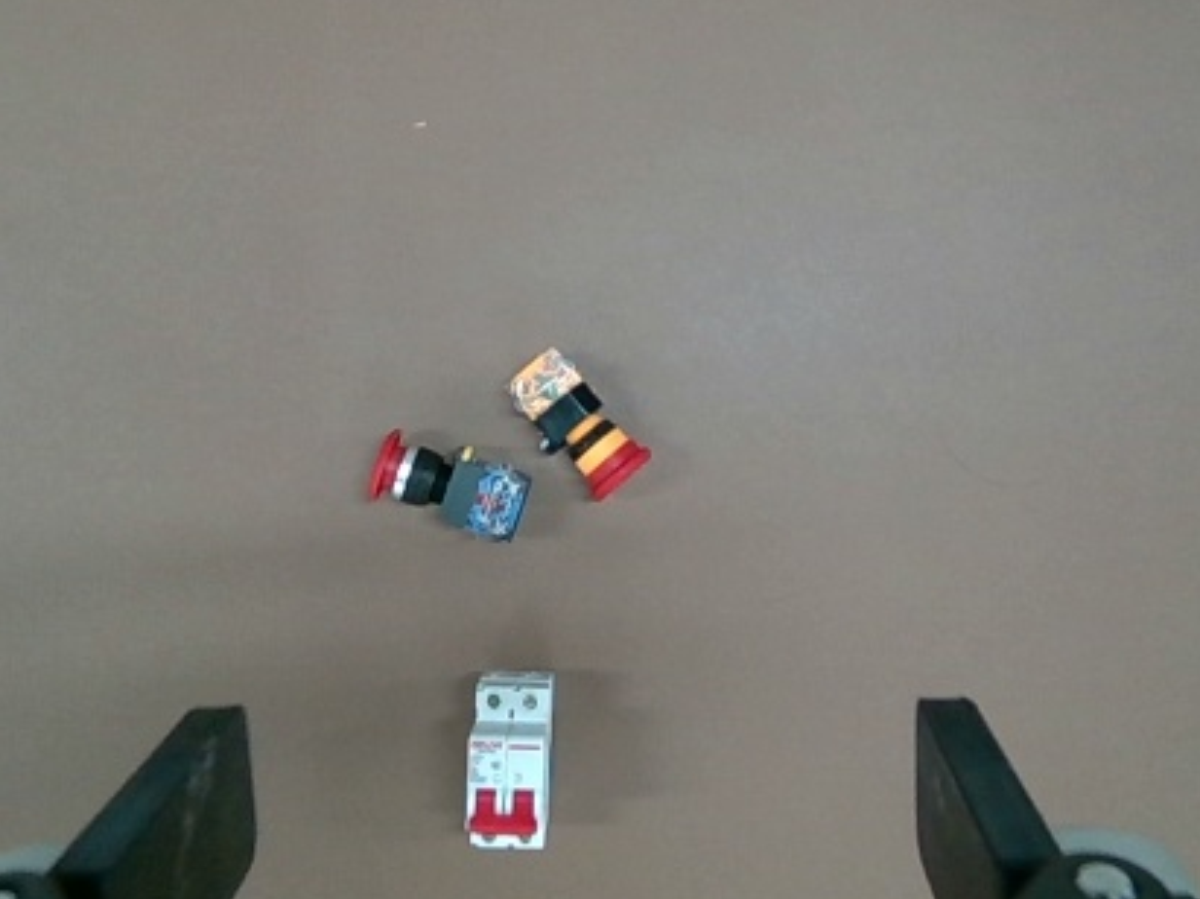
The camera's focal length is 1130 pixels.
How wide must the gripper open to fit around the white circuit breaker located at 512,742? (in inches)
1.5 in
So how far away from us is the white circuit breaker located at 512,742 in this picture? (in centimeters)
52.5 cm
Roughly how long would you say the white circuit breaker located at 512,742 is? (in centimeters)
7.8 cm
